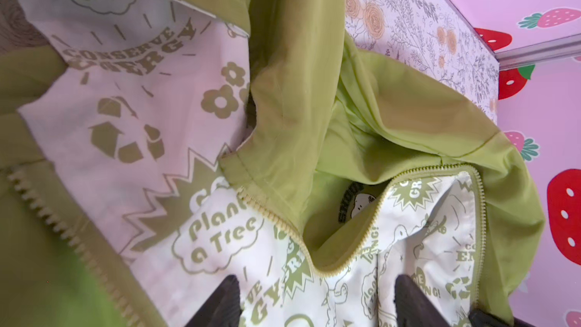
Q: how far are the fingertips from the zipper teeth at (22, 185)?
0.109 m
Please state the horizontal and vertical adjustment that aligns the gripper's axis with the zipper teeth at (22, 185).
left: 0.102 m; up: 0.035 m
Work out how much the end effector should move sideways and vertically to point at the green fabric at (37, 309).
left: 0.097 m; down: 0.001 m
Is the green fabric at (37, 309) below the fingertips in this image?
yes
